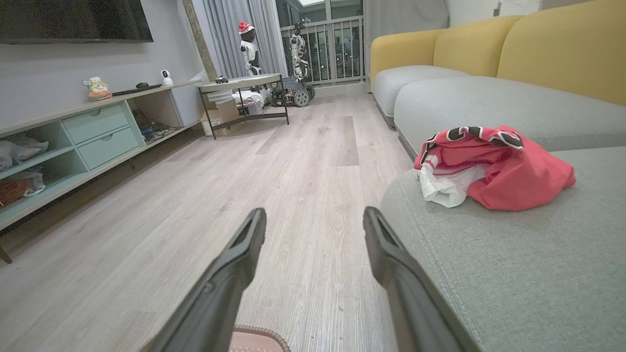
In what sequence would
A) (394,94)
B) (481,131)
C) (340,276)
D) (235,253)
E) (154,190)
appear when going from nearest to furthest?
1. (235,253)
2. (481,131)
3. (340,276)
4. (154,190)
5. (394,94)

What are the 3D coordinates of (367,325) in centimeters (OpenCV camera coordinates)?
(13.3, 36.3, 59.0)

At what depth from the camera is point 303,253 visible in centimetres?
83.4

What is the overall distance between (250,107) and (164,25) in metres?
1.24

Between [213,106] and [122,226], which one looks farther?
[213,106]

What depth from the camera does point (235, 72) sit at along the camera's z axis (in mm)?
3570

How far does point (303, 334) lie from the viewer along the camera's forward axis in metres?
0.59

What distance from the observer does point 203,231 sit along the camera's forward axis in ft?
3.33

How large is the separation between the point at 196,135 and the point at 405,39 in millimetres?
2422

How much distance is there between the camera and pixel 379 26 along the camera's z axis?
322.4 centimetres

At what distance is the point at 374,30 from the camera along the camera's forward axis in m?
3.26

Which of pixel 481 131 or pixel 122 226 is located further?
pixel 122 226

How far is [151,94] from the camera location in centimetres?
204.2

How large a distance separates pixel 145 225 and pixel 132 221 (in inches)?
4.63

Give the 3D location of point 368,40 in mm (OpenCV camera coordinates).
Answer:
(769, -1877, 3349)

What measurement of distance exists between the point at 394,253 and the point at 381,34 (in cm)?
381.7

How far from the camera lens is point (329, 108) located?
2944mm
